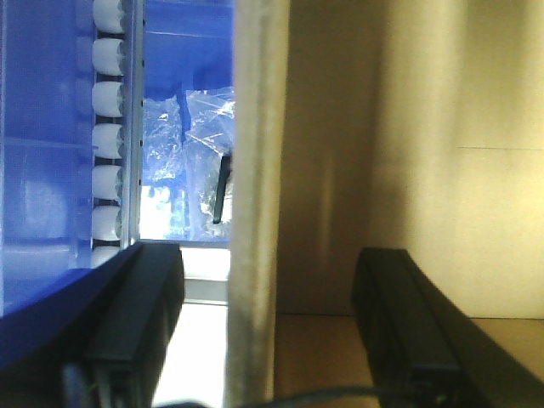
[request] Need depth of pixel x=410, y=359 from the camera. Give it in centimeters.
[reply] Somewhere near 7.5 centimeters.
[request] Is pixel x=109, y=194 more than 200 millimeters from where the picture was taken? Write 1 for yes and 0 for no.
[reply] 1
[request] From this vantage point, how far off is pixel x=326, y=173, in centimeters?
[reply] 28.8 centimeters from the camera.
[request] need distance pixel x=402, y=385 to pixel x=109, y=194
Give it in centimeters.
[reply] roughly 33.4 centimeters
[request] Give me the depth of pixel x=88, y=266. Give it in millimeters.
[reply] Estimated at 369 millimeters.
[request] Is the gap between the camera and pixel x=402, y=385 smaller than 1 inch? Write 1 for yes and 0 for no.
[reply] 0
